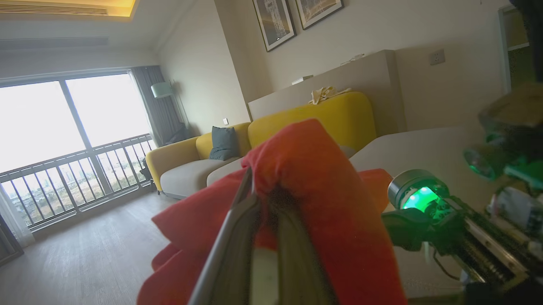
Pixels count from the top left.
Which is more close to camera, the spot at pixel (80,175) or the spot at pixel (500,45)?
Answer:
the spot at pixel (500,45)
camera to the spot at pixel (103,114) distance pls
Round it.
Answer:
3.0 m
In three-dimensional space, how far apart are the spot at pixel (103,114) and the spot at pixel (297,32)? Round it.
Answer:
3.0 m
what depth is the spot at pixel (297,32) at
Round it.
Answer:
2.0 m
